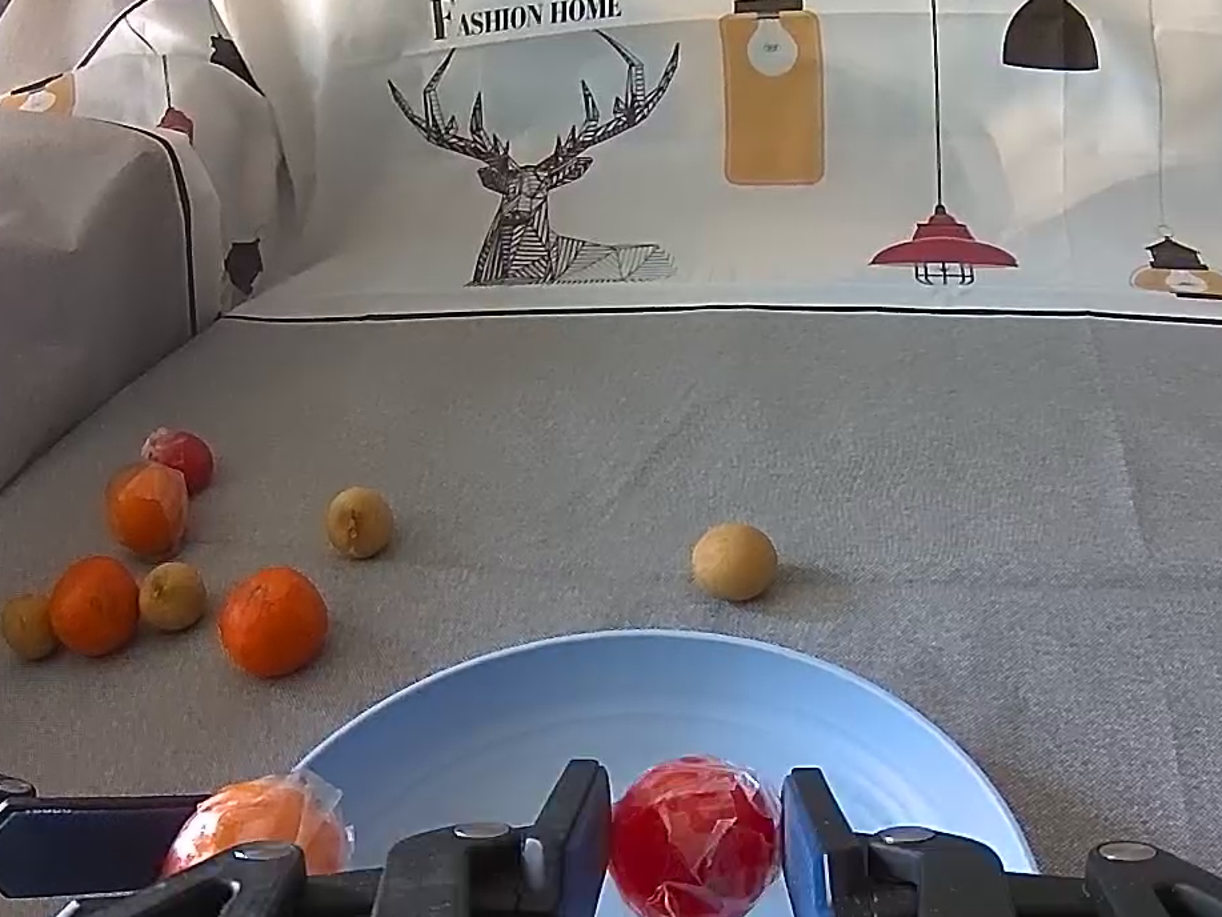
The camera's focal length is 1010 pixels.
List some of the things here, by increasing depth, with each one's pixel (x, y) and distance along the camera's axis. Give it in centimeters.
small brown longan fruit: [732, 561]; 32.8 cm
small brown longan fruit: [173, 597]; 33.7 cm
small brown longan fruit: [359, 521]; 36.4 cm

